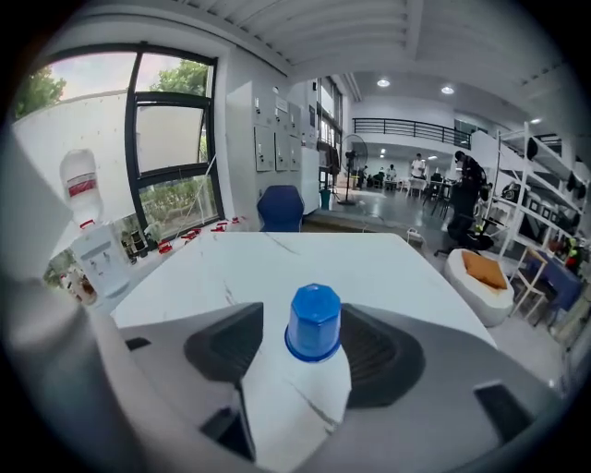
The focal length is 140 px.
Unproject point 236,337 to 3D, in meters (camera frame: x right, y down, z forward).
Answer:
(-0.035, 0.056, 0.062)

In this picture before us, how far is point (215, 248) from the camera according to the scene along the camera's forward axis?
0.366 meters

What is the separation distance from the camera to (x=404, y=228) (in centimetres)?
183.4

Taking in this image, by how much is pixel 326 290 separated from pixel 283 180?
1649 mm

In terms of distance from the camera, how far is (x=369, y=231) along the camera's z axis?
1.814m

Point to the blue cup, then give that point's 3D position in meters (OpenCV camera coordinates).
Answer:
(314, 320), at (0.012, 0.076, 0.112)

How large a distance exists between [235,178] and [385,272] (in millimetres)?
1573

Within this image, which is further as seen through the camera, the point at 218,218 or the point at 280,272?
the point at 218,218

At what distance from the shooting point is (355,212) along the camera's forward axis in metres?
2.457

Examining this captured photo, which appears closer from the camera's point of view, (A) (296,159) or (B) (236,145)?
(B) (236,145)

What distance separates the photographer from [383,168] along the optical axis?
4.371 meters

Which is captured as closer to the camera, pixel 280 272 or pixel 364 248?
pixel 280 272

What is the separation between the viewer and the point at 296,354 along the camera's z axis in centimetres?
13.4

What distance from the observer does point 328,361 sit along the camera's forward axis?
129mm

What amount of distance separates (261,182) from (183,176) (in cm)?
89.5

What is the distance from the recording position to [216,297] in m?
0.214

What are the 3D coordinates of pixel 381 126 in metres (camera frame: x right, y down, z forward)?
(3.035, -4.069, 3.986)

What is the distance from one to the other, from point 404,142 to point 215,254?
6253 millimetres
